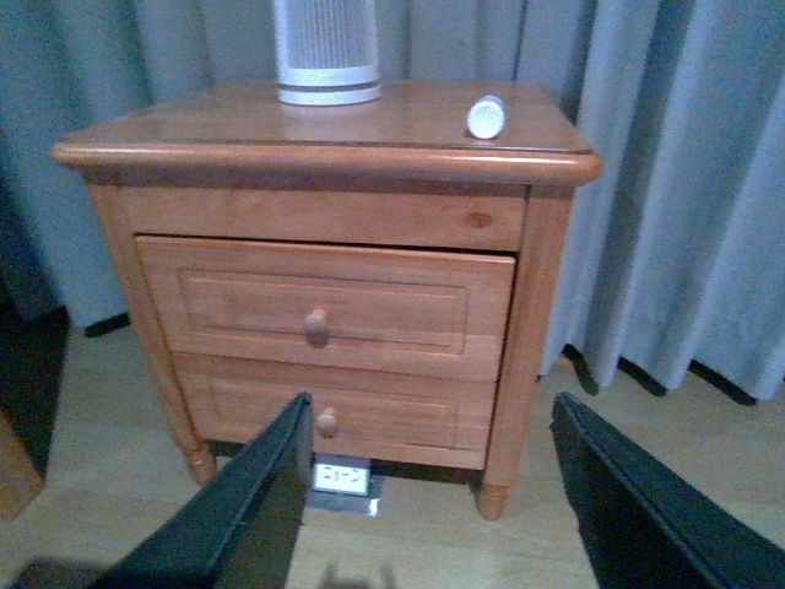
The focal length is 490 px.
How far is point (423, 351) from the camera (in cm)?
52.3
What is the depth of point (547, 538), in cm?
65.5
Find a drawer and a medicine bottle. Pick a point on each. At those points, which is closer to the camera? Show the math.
Drawer: at (221, 300), depth ≈ 53.3 cm
Medicine bottle: at (487, 117), depth ≈ 41.6 cm
Compare the depths: 41.6 < 53.3
Closer to the camera: medicine bottle
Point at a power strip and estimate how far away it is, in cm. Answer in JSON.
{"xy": [342, 477], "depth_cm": 69.0}
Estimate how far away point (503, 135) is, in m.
0.434
